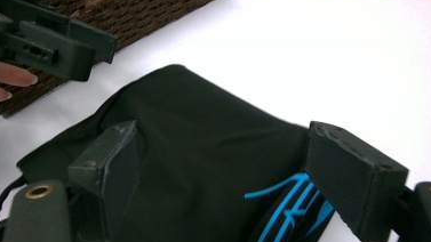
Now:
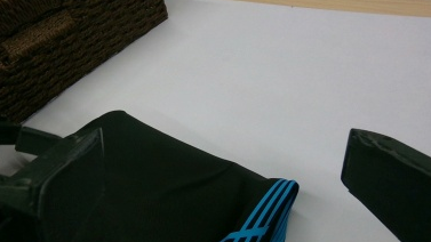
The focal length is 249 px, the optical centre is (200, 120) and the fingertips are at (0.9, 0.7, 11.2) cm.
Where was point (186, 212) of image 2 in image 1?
[243, 159]
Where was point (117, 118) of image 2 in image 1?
[177, 71]
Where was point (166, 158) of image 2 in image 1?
[223, 111]
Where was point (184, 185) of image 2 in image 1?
[240, 136]
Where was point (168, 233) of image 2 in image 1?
[226, 174]
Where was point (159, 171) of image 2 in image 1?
[216, 122]
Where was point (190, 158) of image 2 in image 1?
[247, 113]
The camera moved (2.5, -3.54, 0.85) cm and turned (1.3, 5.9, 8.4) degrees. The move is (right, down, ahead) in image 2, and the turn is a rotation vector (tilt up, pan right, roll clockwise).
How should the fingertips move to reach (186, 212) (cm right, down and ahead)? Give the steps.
In image 1: (243, 159)
Lens distortion: small
Corrected for the turn = (243, 159) rotated by (-1.3, -5.9, -8.4) degrees = (223, 159)
Shift in y = 159 - 212 = -53 px
Pixels from centre = 159 - 120 = 39 px
Depth = (focal length * move down - pixels from centre * move ahead) / shift = (249 * (-3.54) - 39 * 0.85) / (-53) = (-881.46 - 33.15) / (-53) = -914.61 / (-53) = 17.3 cm
Right of the camera = (x - centre x) * depth / focal length = (186 - 200) * 17.3 / 249 = -1.0 cm
Down from the camera = (y - centre y) * depth / focal length = (212 - 120) * 17.3 / 249 = 6.4 cm
Offset = (right, down, depth) - fingertips = (-1.0, 6.4, 17.3) - (0.9, 0.7, 11.2) = (-1.9, 5.7, 6.1) cm
Between the fingers? no
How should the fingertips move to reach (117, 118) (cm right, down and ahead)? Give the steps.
In image 1: (177, 71)
Lens distortion: small
Corrected for the turn = (177, 71) rotated by (-1.3, -5.9, -8.4) degrees = (144, 82)
Shift in y = 82 - 118 = -36 px
Pixels from centre = 82 - 120 = -38 px
Depth = (focal length * move down - pixels from centre * move ahead) / shift = (249 * (-3.54) - (-38) * 0.85) / (-36) = (-881.46 - (-32.3)) / (-36) = -849.16 / (-36) = 23.6 cm
Right of the camera = (x - centre x) * depth / focal length = (117 - 200) * 23.6 / 249 = -7.9 cm
Down from the camera = (y - centre y) * depth / focal length = (118 - 120) * 23.6 / 249 = -0.2 cm
Offset = (right, down, depth) - fingertips = (-7.9, -0.2, 23.6) - (0.9, 0.7, 11.2) = (-8.8, -0.9, 12.4) cm
Between the fingers? no
